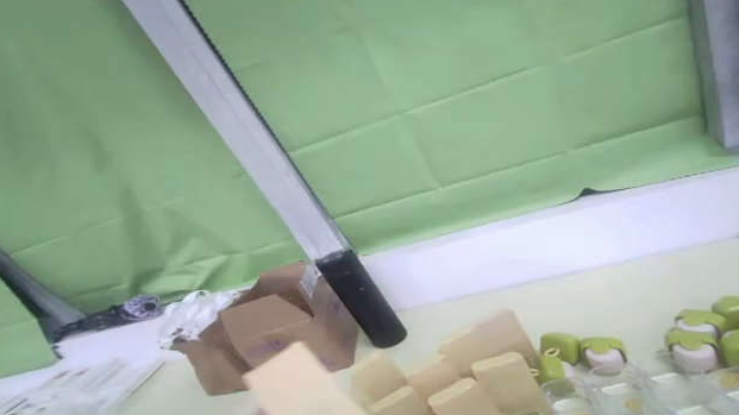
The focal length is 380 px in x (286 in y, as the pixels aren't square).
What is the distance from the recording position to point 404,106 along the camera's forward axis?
26.68 inches

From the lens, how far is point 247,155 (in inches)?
28.66

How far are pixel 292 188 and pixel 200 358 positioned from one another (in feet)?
1.381

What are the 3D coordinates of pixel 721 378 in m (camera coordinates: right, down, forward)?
(0.333, 0.214, 0.315)

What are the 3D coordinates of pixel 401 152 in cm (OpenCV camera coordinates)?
(6.0, -13.2, 71.7)

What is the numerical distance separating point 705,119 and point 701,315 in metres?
0.467

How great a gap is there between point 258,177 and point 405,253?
33.2 cm

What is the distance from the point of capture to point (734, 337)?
0.340m

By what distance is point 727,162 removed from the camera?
24.26 inches

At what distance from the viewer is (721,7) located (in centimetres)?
52.9

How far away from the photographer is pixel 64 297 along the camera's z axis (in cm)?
103.4

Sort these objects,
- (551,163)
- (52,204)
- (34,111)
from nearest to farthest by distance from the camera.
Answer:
1. (551,163)
2. (34,111)
3. (52,204)

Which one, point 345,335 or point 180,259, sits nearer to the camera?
point 345,335

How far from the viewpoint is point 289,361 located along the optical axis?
26.8cm

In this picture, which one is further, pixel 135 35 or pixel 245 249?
pixel 245 249

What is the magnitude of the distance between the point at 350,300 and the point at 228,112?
471 mm

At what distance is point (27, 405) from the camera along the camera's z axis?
826mm

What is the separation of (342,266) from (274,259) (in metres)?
0.343

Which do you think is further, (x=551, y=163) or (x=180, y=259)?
(x=180, y=259)

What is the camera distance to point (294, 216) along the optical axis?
2.487 ft

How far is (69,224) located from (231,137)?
0.526 m

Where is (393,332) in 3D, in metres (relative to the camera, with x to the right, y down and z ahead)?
(0.040, 0.279, 0.611)

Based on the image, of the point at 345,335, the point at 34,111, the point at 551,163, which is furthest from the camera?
the point at 34,111
